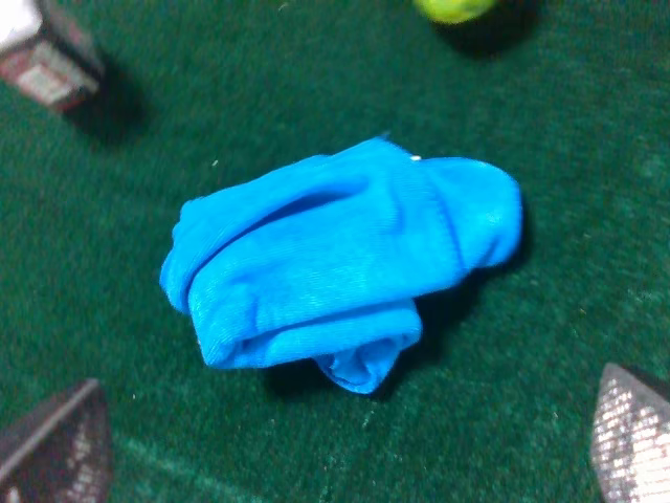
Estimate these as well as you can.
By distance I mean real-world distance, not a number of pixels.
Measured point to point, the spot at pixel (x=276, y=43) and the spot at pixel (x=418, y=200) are 6 inches apart.
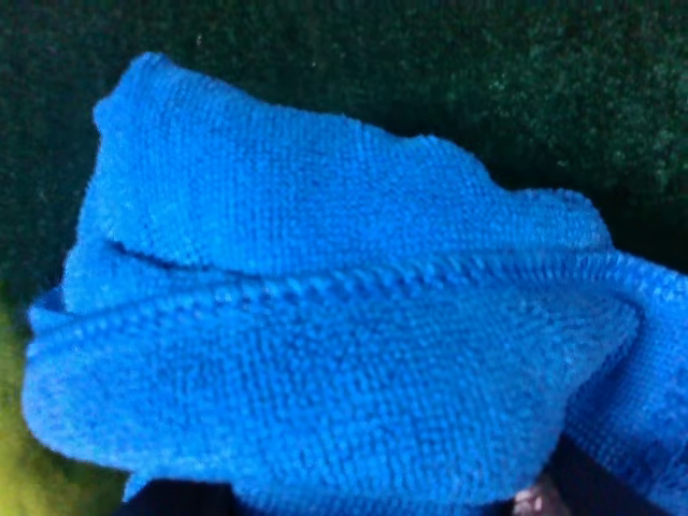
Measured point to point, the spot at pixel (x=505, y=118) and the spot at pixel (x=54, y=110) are 5 inches apart.
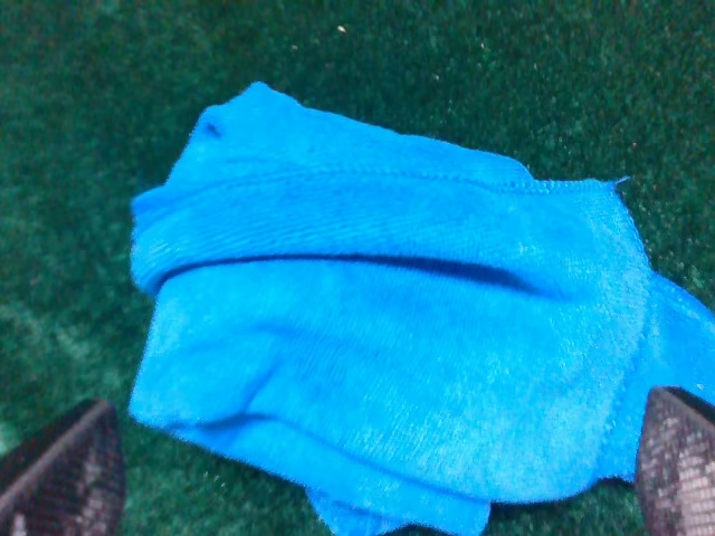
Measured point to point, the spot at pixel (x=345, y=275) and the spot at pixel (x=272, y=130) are 2 inches apart.
